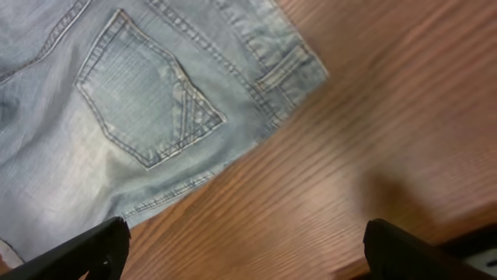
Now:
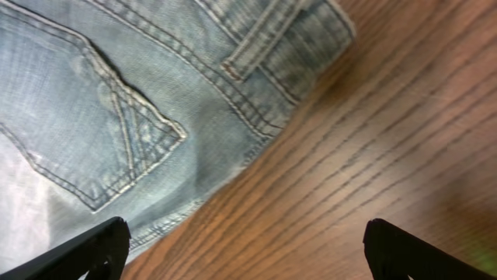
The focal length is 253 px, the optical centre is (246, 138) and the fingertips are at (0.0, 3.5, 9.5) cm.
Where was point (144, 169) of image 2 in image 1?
[191, 141]
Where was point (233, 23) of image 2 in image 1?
[266, 61]
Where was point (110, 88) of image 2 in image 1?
[183, 87]
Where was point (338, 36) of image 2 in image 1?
[319, 76]
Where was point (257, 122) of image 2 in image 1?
[271, 116]
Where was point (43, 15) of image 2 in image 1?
[157, 41]
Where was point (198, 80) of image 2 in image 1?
[239, 89]
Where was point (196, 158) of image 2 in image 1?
[228, 135]
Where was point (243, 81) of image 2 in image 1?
[266, 92]
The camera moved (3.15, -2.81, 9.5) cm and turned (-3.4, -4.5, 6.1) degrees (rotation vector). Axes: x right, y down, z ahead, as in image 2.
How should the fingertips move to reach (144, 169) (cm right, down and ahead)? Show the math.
Match in image 1: (191, 141)
Lens distortion: small
With the camera's turn undone = (191, 141) rotated by (3.4, 4.5, -6.1) degrees = (211, 131)
Shift in x = 211 - 144 = 67 px
Pixels from centre = 211 - 246 = -35 px
Depth = (focal length × move right - pixels from centre × move ahead) / shift = (253 × 3.15 - (-35) × 9.5) / 67 = (796.95 - (-332.5)) / 67 = 1129.45 / 67 = 16.9 cm
Right of the camera = (x - centre x) × depth / focal length = (144 - 246) × 16.9 / 253 = -6.8 cm
Down from the camera = (y - centre y) × depth / focal length = (169 - 138) × 16.9 / 253 = 2.1 cm
From the fingertips = (right, down, depth) - fingertips = (-6.8, 2.1, 16.9) - (0.0, 3.5, 9.5) = (-6.8, -1.4, 7.4) cm
Between the fingers? no
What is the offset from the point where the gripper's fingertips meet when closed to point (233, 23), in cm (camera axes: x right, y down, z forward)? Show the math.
Match in image 1: (266, 61)
Lens distortion: small
With the camera's turn undone = (266, 61) rotated by (3.4, 4.5, -6.1) degrees = (277, 41)
Shift in x = 277 - 233 = 44 px
Pixels from centre = 277 - 246 = 31 px
Depth = (focal length × move right - pixels from centre × move ahead) / shift = (253 × 3.15 - 31 × 9.5) / 44 = (796.95 - 294.5) / 44 = 502.45 / 44 = 11.4 cm
Right of the camera = (x - centre x) × depth / focal length = (233 - 246) × 11.4 / 253 = -0.6 cm
Down from the camera = (y - centre y) × depth / focal length = (23 - 138) × 11.4 / 253 = -5.2 cm
From the fingertips = (right, down, depth) - fingertips = (-0.6, -5.2, 11.4) - (0.0, 3.5, 9.5) = (-0.6, -8.7, 1.9) cm
Between the fingers? no
